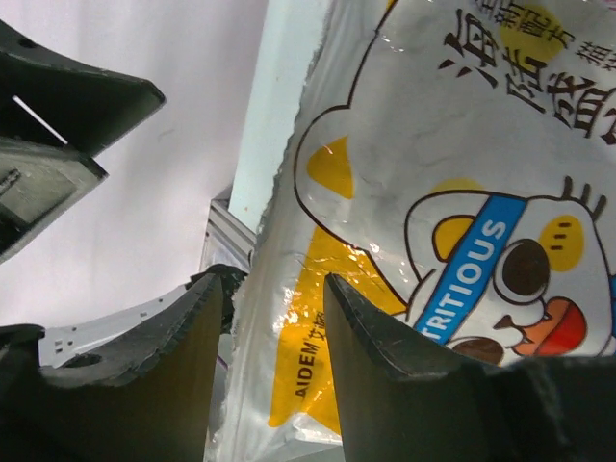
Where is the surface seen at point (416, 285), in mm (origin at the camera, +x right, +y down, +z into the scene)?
(45, 23, 177)

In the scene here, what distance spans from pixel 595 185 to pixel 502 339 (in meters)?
0.073

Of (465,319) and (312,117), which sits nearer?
(312,117)

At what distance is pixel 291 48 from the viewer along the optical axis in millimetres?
624

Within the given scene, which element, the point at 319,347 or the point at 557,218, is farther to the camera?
the point at 319,347

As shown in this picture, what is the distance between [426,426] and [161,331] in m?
0.058

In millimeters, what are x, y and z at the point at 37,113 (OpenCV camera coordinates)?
(-154, -67, 222)

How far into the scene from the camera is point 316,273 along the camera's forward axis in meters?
0.180

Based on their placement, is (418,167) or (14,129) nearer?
(418,167)

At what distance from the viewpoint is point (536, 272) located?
0.174 metres

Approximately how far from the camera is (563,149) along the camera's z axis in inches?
6.71

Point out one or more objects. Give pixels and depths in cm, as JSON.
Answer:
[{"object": "bag", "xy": [459, 193], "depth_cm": 16.4}]

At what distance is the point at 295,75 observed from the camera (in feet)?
2.015

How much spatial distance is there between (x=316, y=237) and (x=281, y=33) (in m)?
0.564

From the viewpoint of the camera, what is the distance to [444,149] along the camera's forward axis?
15.9 centimetres

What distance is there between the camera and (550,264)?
17.5 cm

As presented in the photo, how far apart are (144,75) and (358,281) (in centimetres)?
63.1

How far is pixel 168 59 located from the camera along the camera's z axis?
676 millimetres
